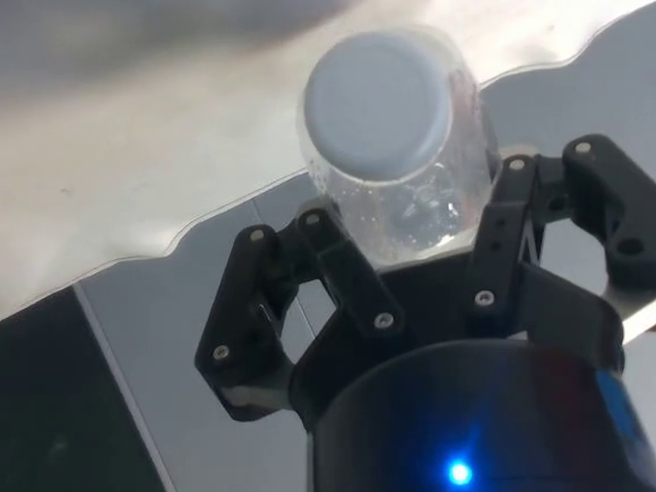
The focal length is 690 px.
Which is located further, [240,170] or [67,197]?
[240,170]

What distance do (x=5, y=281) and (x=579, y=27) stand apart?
47.7cm

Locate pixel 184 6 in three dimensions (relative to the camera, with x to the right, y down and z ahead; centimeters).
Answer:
(-4.0, -6.6, 19.3)

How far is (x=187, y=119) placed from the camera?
305 millimetres

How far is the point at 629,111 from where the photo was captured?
1135 millimetres

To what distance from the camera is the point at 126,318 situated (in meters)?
1.34

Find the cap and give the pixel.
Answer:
[379,109]

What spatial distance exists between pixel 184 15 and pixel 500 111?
3.366 ft

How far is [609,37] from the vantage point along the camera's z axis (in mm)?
1132

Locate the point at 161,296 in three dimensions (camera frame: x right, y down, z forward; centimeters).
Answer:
(-32.2, 9.8, 132.5)

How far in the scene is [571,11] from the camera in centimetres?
47.0

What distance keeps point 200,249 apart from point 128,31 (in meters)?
1.13

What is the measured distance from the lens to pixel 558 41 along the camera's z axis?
0.55 meters

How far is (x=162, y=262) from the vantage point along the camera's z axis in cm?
132.1

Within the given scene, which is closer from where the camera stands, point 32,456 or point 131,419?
point 32,456

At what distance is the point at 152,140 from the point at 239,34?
0.319ft

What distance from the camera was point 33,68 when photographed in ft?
0.62

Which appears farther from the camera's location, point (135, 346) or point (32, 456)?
point (135, 346)
